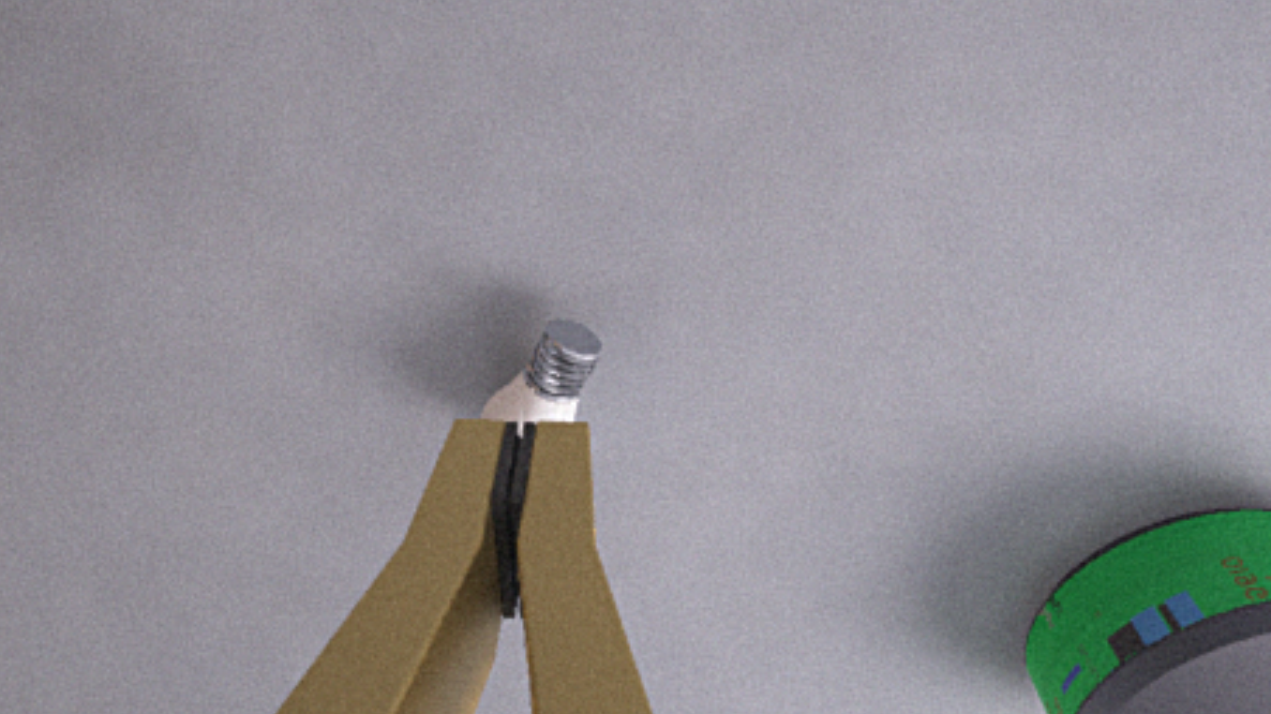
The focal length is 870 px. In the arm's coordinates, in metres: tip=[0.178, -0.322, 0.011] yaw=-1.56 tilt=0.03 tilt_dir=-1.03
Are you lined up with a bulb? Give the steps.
Bulb: at (549, 378)
Spot straight below the gripper: (549, 296)
Offset right in the image ≈ 0.001 m
Offset up in the image ≈ -0.010 m
Image right, in the arm's axes = (cos(yaw), sin(yaw)) = (cos(-1.56), sin(-1.56)) = (0.011, -1.000)
Image up, in the arm's axes = (-sin(yaw), cos(yaw)) = (1.000, 0.011)
Move = offset right · image right + offset up · image up = 0.001 · (0.011, -1.000) + (-0.010) · (1.000, 0.011) = (-0.010, -0.001) m
Goal = tip + move = (0.178, -0.322) + (-0.010, -0.001) = (0.168, -0.323) m
Distance to move = √((-0.010)² + (-0.001)²) = 0.010 m
Lined up (within 0.02 m)? 0.010 < 0.02, so yes
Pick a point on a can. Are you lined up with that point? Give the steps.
Can: at (1227, 664)
Spot straight below the gripper: (549, 296)
Offset right in the image ≈ 0.147 m
Offset up in the image ≈ -0.072 m
Image right, in the arm's axes = (cos(yaw), sin(yaw)) = (cos(-1.56), sin(-1.56)) = (0.011, -1.000)
Image up, in the arm's axes = (-sin(yaw), cos(yaw)) = (1.000, 0.011)
Move = offset right · image right + offset up · image up = 0.147 · (0.011, -1.000) + (-0.072) · (1.000, 0.011) = (-0.070, -0.148) m
Goal = tip + move = (0.178, -0.322) + (-0.070, -0.148) = (0.108, -0.470) m
Distance to move = √((-0.070)² + (-0.148)²) = 0.164 m
Lined up (within 0.02 m)? 0.164 ≥ 0.02, so no
